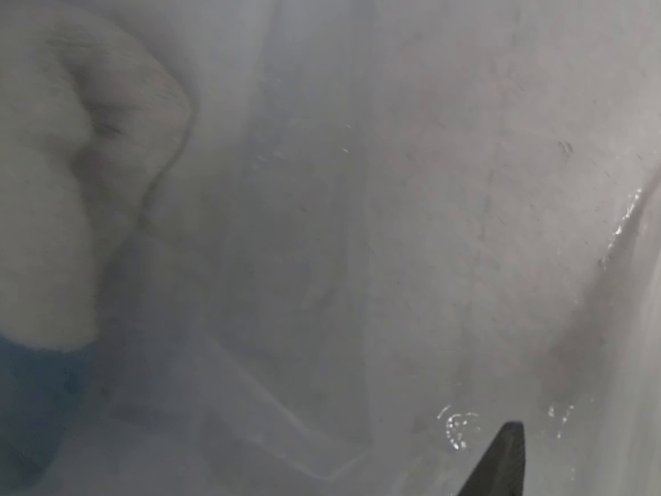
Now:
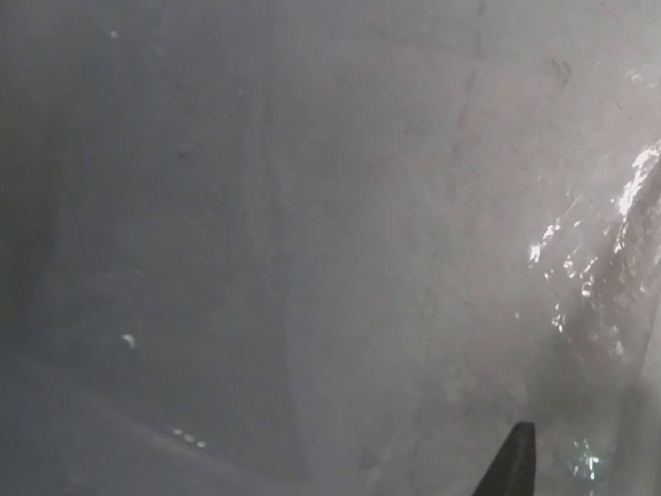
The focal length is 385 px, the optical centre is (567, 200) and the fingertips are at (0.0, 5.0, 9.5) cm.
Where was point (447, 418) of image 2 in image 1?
[475, 401]
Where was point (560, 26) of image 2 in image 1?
[563, 116]
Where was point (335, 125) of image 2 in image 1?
[402, 186]
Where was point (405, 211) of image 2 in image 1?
[451, 249]
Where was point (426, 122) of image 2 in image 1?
[465, 183]
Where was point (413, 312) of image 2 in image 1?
[455, 324]
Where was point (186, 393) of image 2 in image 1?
[292, 377]
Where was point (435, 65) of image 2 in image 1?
[471, 142]
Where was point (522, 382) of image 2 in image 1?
[533, 381]
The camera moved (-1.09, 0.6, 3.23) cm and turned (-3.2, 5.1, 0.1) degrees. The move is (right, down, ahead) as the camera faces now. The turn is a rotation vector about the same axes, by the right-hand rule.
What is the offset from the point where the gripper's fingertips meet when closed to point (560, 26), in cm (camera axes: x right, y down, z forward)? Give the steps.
In image 1: (563, 116)
Lens distortion: small
Without the rotation = (563, 116) rotated by (3.2, -5.1, -0.1) degrees = (528, 93)
Parallax in y = 93 - 26 = 67 px
Pixels from centre = 93 - 200 = -107 px
Depth = (focal length * move down - pixels from centre * move ahead) / parallax = (385 * 0.6 - (-107) * 3.23) / 67 = (231 - (-345.61)) / 67 = 576.61 / 67 = 8.6 cm
Right of the camera ~ -0.2 cm
Down from the camera ~ -3.7 cm
From the fingertips = (right, down, depth) - fingertips = (-0.2, -3.7, 8.6) - (0.0, 5.0, 9.5) = (-0.2, -8.7, -0.9) cm
Between the fingers? no
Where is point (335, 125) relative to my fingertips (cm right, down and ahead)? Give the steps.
In image 1: (402, 186)
Lens distortion: small
Without the rotation = (402, 186) rotated by (3.2, -5.1, -0.1) degrees = (359, 164)
Parallax in y = 164 - 125 = 39 px
Pixels from centre = 164 - 200 = -36 px
Depth = (focal length * move down - pixels from centre * move ahead) / parallax = (385 * 0.6 - (-36) * 3.23) / 39 = (231 - (-116.28)) / 39 = 347.28 / 39 = 8.9 cm
Right of the camera = (x - centre x) * depth / focal length = (335 - 567) * 8.9 / 385 = -5.4 cm
Down from the camera = (y - centre y) * depth / focal length = (125 - 200) * 8.9 / 385 = -1.7 cm
From the fingertips = (right, down, depth) - fingertips = (-5.4, -1.7, 8.9) - (0.0, 5.0, 9.5) = (-5.4, -6.7, -0.6) cm
Between the fingers? no
